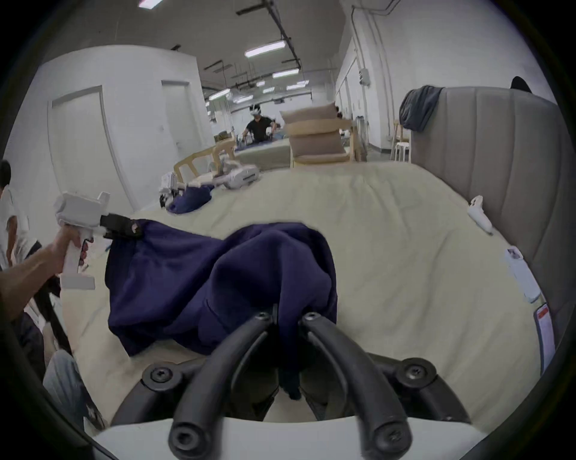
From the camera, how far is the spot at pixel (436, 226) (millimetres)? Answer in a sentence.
The spot at pixel (436, 226) sits about 290 millimeters away.

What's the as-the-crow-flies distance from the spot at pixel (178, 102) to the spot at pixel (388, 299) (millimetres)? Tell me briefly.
About 3827 millimeters apart.

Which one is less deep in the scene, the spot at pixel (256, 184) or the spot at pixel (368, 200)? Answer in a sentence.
It looks like the spot at pixel (368, 200) is nearer.

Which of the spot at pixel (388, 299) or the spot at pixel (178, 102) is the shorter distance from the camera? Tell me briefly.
Should be the spot at pixel (388, 299).

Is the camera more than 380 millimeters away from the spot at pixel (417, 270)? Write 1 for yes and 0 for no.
0

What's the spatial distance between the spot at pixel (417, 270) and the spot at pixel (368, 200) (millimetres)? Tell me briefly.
Around 261 millimeters, point to point.

